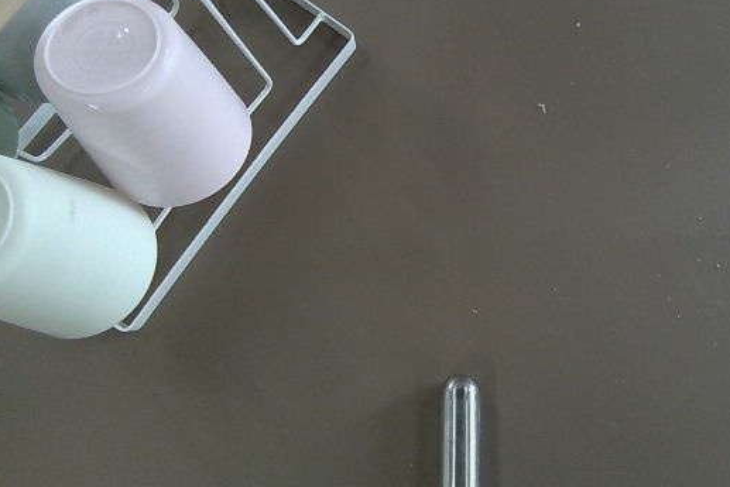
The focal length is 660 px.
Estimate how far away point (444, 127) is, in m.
0.427
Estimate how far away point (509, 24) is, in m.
0.442
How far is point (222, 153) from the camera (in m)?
0.311
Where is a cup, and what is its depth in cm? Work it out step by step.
Location: (140, 95)
Edge pixels: (69, 7), (216, 191)
Size in pixels = sqrt((216 - 69)**2 + (191 - 7)**2) = 236 px
True size ~ 10.0 cm
Distance = focal length * true size / size in pixels = 660 * 10.0 / 236 = 28.0 cm
